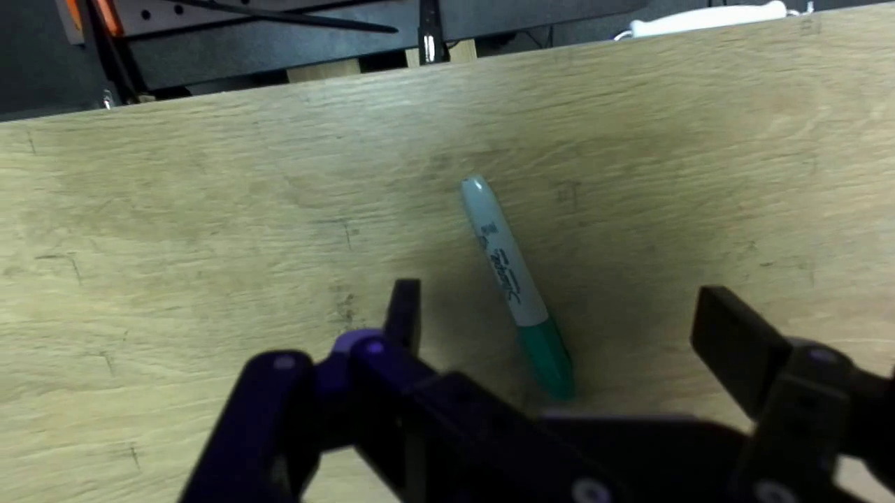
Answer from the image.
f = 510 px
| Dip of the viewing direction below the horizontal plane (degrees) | 75 |
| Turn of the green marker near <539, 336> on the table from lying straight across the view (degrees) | 64 |
